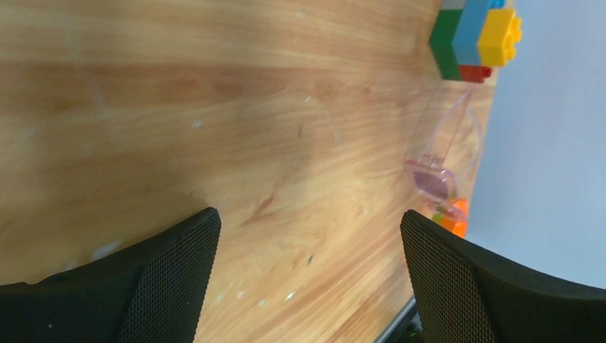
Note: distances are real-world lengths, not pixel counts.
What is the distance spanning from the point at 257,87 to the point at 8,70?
87mm

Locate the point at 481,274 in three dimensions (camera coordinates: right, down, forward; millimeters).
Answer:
(41, 24, 80)

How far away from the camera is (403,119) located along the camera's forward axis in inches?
11.39

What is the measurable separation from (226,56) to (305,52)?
50mm

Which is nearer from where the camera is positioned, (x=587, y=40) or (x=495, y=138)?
(x=587, y=40)

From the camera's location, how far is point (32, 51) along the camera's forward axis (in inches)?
3.60

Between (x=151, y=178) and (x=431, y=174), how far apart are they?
243 mm

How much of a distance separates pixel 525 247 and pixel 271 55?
0.628 meters

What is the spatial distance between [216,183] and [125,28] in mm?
67

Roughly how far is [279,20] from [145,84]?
6.9 centimetres

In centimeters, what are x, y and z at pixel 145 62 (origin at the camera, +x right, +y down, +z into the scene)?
(-5.1, -3.5, 11.5)

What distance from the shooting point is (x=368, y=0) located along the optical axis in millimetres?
207

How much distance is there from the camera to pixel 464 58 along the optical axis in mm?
295

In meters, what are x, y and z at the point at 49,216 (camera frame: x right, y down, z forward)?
(-0.074, 0.013, 0.104)

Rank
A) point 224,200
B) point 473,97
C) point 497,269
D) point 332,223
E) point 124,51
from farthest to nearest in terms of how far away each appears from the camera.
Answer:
point 473,97 > point 332,223 > point 224,200 > point 124,51 > point 497,269

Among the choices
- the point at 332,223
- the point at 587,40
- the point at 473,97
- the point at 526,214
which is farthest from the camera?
the point at 526,214

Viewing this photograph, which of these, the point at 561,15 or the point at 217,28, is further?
the point at 561,15

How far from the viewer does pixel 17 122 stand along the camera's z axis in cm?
9.3

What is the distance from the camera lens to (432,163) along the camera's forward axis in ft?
0.985

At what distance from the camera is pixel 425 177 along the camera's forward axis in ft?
1.030

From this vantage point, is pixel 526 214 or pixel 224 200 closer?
pixel 224 200

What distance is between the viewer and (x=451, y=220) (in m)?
0.421

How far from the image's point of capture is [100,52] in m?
0.104
